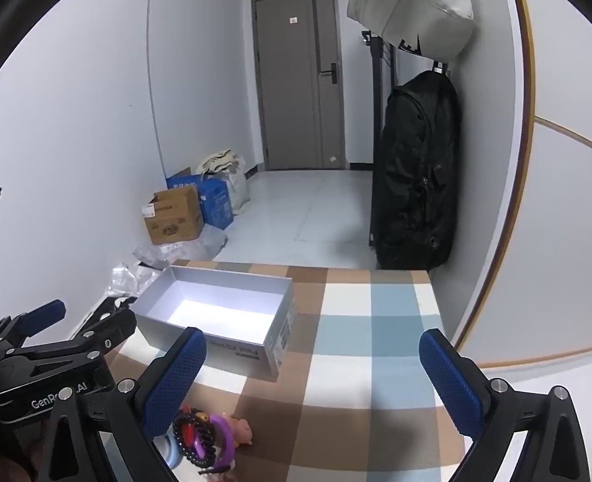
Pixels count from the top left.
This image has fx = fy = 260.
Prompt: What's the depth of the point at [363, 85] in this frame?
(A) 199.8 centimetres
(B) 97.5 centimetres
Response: (A) 199.8 centimetres

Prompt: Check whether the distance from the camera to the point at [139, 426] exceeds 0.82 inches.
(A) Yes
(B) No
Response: (A) Yes

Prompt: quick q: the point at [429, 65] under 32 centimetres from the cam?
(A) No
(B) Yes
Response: (A) No

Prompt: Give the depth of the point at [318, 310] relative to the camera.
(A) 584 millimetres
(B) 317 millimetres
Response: (B) 317 millimetres

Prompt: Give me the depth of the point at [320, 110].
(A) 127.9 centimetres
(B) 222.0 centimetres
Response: (B) 222.0 centimetres

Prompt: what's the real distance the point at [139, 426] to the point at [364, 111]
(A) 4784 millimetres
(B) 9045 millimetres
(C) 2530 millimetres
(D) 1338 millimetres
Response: (C) 2530 millimetres

